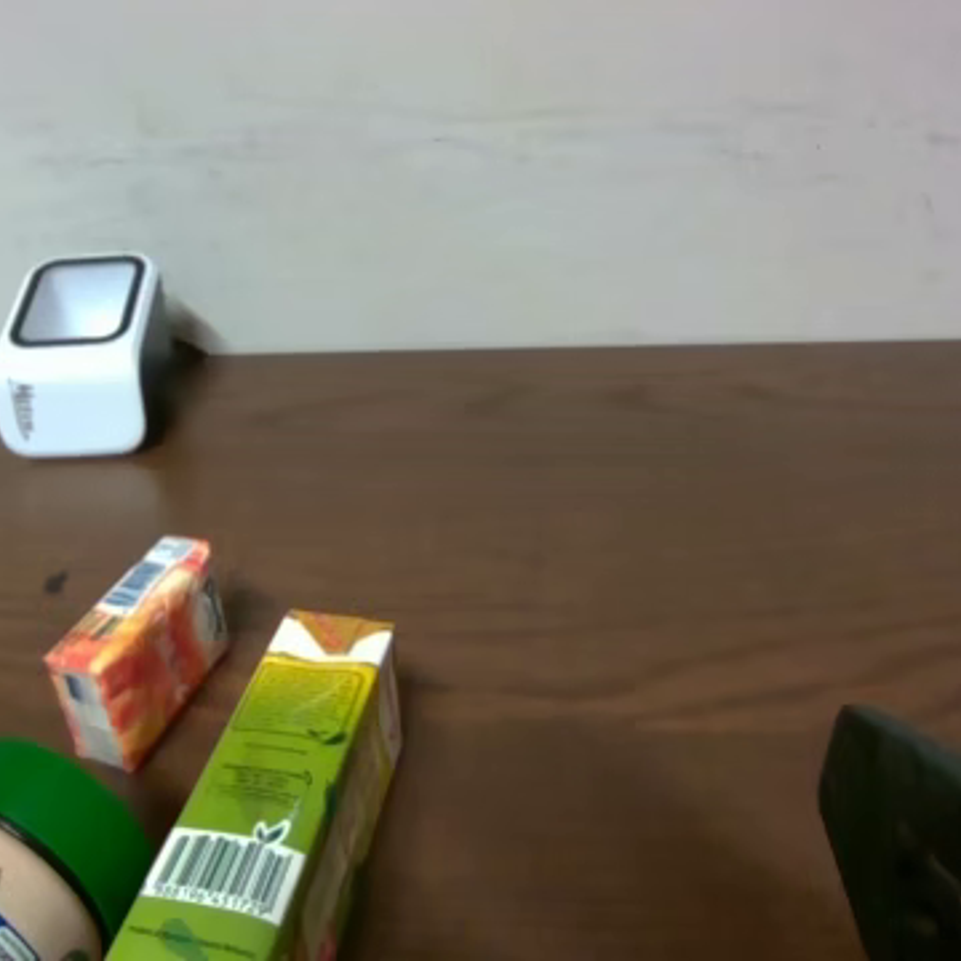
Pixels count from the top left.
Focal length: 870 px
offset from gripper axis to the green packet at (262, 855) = Left 1.0 in, then down 3.8 in
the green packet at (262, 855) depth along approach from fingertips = 3.1 in
